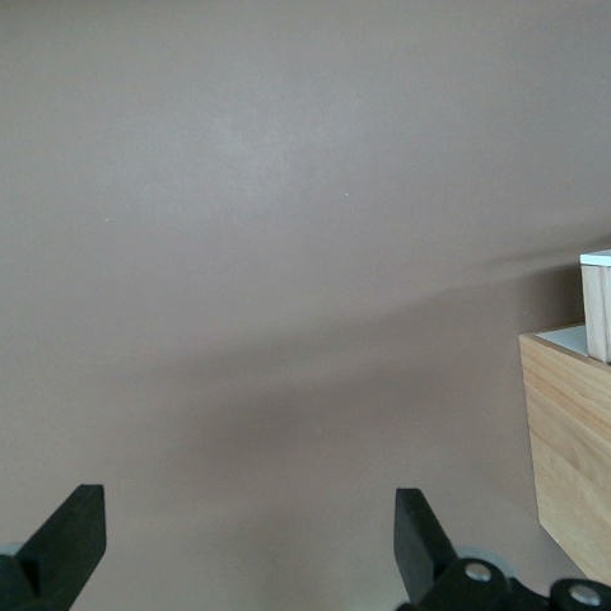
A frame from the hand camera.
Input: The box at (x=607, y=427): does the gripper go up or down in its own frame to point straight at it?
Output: Down
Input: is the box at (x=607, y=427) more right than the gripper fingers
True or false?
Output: True
